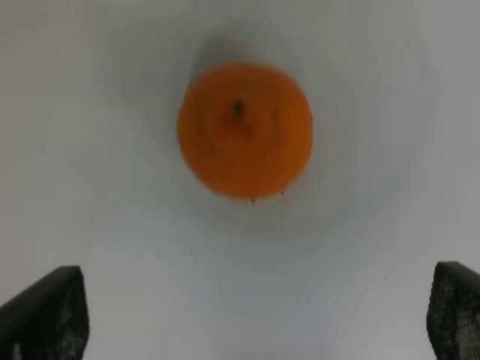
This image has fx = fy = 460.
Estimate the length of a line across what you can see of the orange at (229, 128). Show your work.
True size ~ 8.2 cm
Edge pixels: (177, 122), (312, 139)
Size in the image = sqrt((312 - 177)**2 + (139 - 122)**2) = 136 px
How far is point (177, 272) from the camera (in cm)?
30.1
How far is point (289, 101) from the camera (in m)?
0.261
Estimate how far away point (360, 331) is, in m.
0.295
